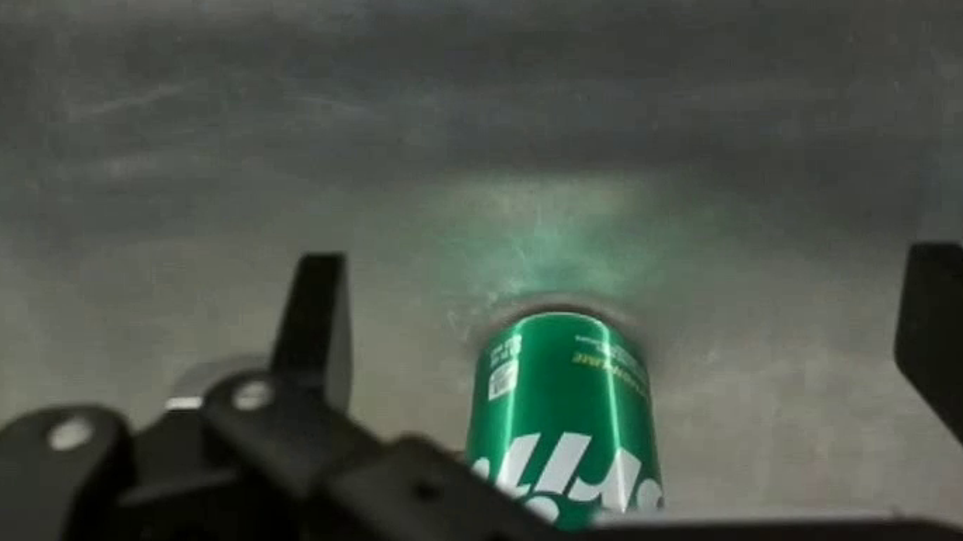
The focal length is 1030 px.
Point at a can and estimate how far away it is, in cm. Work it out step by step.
Location: (570, 423)
Endpoints: (468, 430), (652, 407)
Size in pixels = sqrt((652 - 468)^2 + (430 - 407)^2) = 185 px
Actual size ≈ 5.0 cm
Distance = focal length * actual size / size in pixels = 1030 * 5.0 / 185 = 27.8 cm
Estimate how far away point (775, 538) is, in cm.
9.4
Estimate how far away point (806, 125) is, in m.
0.280
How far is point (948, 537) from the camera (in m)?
0.095
